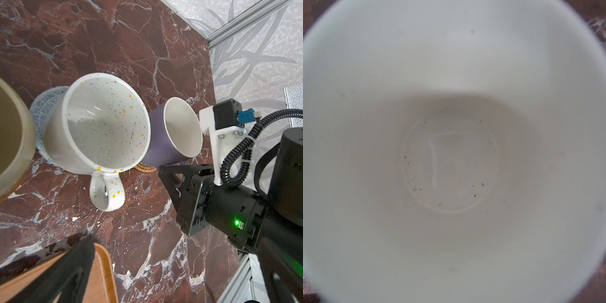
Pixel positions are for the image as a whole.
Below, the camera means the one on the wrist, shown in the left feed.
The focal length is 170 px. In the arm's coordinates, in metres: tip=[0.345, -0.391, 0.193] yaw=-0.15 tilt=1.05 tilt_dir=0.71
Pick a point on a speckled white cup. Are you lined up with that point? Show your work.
Speckled white cup: pixel (102, 125)
Going straight down, the gripper lands at: (63, 222)
Offset right in the picture ≈ 0.026 m
Offset up in the picture ≈ 0.121 m
Picture right, in the arm's axes = (cos(yaw), sin(yaw)) = (cos(-0.15), sin(-0.15)) = (0.989, -0.149)
Picture up, in the arm's axes = (-sin(yaw), cos(yaw)) = (0.149, 0.989)
Move = offset right · picture right + offset up · picture up = 0.026 · (0.989, -0.149) + 0.121 · (0.149, 0.989) = (0.044, 0.116) m
New position = tip + move = (0.345, -0.391) + (0.044, 0.116) = (0.389, -0.275) m
Length of the move = √(0.044² + 0.116²) = 0.124 m
Lined up (within 0.02 m)? 0.124 ≥ 0.02, so no
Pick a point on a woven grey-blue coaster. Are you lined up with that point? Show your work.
Woven grey-blue coaster: pixel (41, 110)
Going straight down, the gripper lands at: (63, 222)
Offset right in the picture ≈ -0.043 m
Offset up in the picture ≈ 0.122 m
Picture right, in the arm's axes = (cos(yaw), sin(yaw)) = (cos(-0.15), sin(-0.15)) = (0.989, -0.149)
Picture up, in the arm's axes = (-sin(yaw), cos(yaw)) = (0.149, 0.989)
Move = offset right · picture right + offset up · picture up = -0.043 · (0.989, -0.149) + 0.122 · (0.149, 0.989) = (-0.024, 0.127) m
New position = tip + move = (0.345, -0.391) + (-0.024, 0.127) = (0.321, -0.264) m
Length of the move = √((-0.024)² + 0.127²) = 0.129 m
Lined up (within 0.02 m)? 0.129 ≥ 0.02, so no
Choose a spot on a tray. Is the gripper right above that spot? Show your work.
Tray: pixel (102, 275)
Going straight down, the gripper lands at: (63, 222)
Offset right in the picture ≈ 0.055 m
Offset up in the picture ≈ -0.067 m
Picture right, in the arm's axes = (cos(yaw), sin(yaw)) = (cos(-0.15), sin(-0.15)) = (0.989, -0.149)
Picture up, in the arm's axes = (-sin(yaw), cos(yaw)) = (0.149, 0.989)
Move = offset right · picture right + offset up · picture up = 0.055 · (0.989, -0.149) + (-0.067) · (0.149, 0.989) = (0.044, -0.074) m
New position = tip + move = (0.345, -0.391) + (0.044, -0.074) = (0.389, -0.465) m
Length of the move = √(0.044² + (-0.074)²) = 0.086 m
Lined up (within 0.02 m)? 0.086 ≥ 0.02, so no
